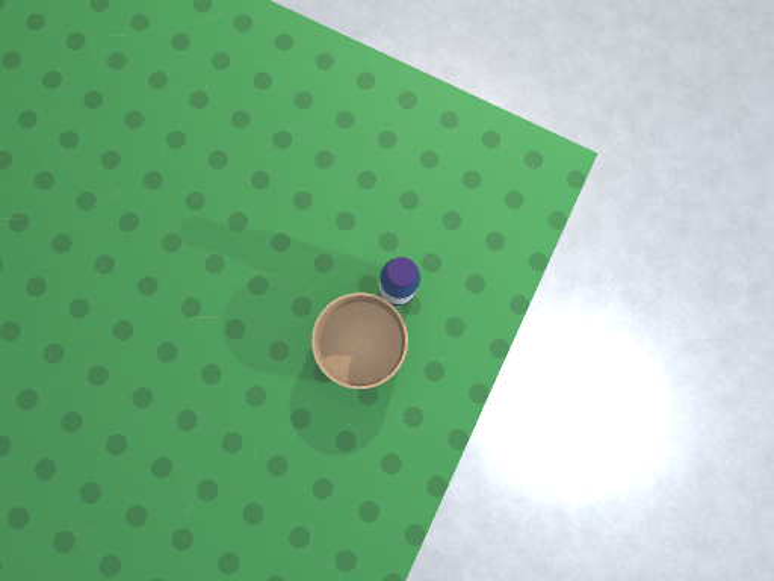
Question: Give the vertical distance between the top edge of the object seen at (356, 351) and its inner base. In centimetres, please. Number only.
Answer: 5

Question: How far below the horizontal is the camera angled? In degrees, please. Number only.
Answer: 82

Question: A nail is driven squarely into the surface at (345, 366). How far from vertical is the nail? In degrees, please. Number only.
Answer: 0

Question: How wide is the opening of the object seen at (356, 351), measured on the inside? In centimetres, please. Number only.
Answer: 10

